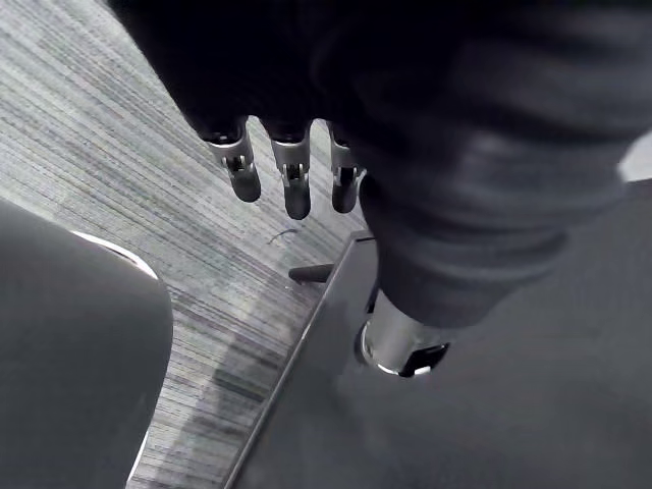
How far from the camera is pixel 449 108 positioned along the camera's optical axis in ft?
0.177

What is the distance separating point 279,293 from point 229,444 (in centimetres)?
27.4

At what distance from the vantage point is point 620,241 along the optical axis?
0.181 m

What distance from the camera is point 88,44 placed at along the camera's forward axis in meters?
0.431

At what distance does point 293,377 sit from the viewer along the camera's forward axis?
0.380m

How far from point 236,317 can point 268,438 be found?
0.782ft

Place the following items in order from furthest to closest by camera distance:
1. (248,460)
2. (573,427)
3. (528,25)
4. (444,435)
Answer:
(248,460), (444,435), (573,427), (528,25)

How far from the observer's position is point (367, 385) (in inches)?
10.89

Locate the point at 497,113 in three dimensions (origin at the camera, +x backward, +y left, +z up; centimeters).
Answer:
(-5.1, -2.7, 2.3)

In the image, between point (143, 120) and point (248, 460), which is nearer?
point (248, 460)

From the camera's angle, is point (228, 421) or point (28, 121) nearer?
point (28, 121)

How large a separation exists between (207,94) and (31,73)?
52.0cm

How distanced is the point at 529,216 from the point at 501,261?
1.5cm

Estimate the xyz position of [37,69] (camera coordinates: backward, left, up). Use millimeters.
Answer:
(-404, 390, 246)

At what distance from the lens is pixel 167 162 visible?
0.488 metres

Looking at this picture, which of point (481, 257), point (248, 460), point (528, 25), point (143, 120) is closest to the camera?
point (528, 25)

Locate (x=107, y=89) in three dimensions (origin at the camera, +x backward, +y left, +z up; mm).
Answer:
(-445, 324, 239)

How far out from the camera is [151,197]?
478mm

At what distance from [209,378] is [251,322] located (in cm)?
11.2

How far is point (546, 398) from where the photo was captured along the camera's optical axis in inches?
6.68

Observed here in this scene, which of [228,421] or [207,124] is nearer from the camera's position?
[207,124]

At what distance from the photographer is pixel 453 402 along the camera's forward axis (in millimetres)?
207

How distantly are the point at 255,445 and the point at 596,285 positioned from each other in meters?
0.377
